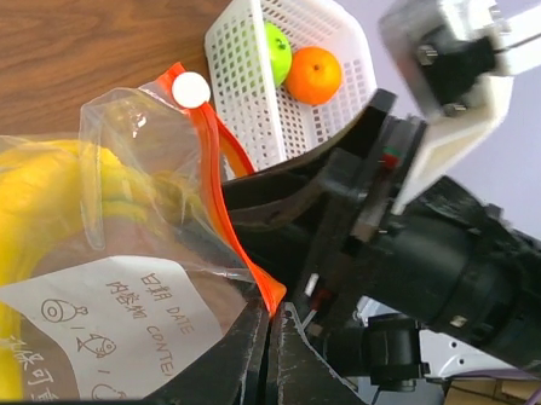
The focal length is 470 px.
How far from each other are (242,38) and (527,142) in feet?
1.44

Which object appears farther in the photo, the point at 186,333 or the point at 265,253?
the point at 265,253

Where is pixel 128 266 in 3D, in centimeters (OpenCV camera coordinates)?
(-4.1, 1.9, 14.0)

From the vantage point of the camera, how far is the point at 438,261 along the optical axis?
0.19m

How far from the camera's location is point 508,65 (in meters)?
0.14

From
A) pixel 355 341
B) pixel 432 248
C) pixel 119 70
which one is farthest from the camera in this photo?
pixel 355 341

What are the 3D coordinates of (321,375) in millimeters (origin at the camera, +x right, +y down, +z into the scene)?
(9, 31, 84)

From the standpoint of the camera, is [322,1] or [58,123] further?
[322,1]

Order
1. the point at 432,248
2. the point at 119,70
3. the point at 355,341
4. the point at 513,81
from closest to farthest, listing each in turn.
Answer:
1. the point at 432,248
2. the point at 119,70
3. the point at 355,341
4. the point at 513,81

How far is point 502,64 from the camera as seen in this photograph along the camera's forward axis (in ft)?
0.45

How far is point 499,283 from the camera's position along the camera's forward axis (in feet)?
0.60

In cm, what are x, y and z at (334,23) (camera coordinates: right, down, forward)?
(8.4, -23.3, 62.2)

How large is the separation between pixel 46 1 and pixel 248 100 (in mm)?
188

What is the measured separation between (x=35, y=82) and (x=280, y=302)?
0.32 m

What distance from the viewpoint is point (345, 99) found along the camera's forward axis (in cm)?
66.5

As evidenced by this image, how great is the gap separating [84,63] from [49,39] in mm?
31

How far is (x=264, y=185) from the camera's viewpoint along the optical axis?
0.24m

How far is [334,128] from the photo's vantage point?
0.67 meters

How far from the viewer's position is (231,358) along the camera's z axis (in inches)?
3.65

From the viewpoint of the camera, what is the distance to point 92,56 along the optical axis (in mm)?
422

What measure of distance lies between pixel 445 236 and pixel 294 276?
6.7 centimetres

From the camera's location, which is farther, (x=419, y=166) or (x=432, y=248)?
(x=432, y=248)

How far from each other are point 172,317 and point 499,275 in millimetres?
131
